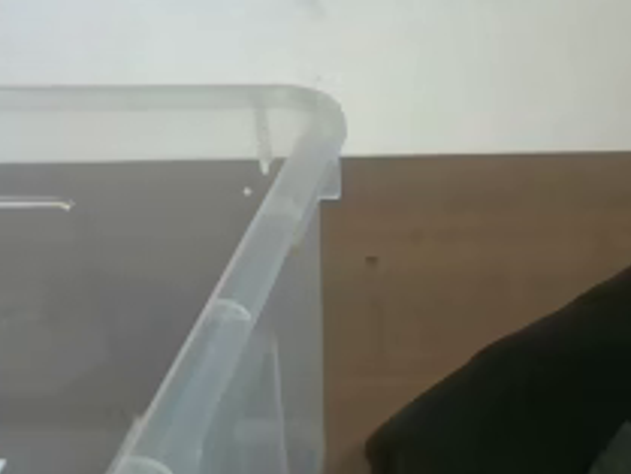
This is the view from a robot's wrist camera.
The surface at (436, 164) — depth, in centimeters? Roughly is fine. 61 cm
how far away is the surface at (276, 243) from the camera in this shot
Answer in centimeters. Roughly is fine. 26 cm
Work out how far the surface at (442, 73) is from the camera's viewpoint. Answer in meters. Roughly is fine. 0.60 m
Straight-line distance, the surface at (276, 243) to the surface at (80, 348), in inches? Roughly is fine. 6 in
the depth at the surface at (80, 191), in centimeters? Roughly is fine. 37 cm
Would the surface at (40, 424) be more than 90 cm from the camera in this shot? No
